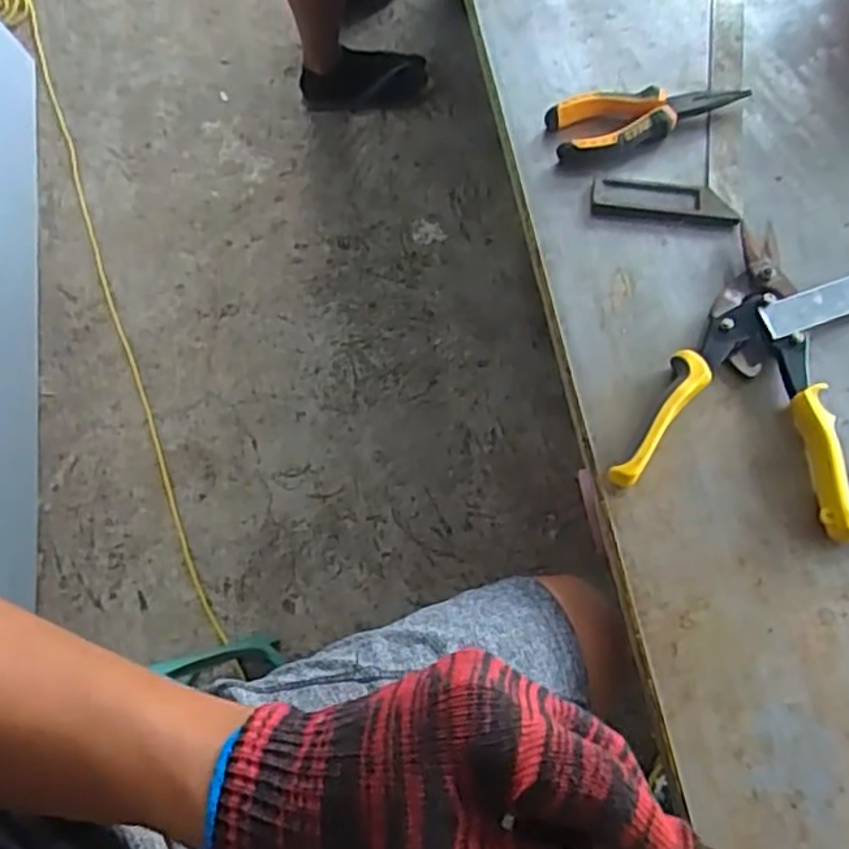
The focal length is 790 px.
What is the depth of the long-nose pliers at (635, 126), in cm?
62.0
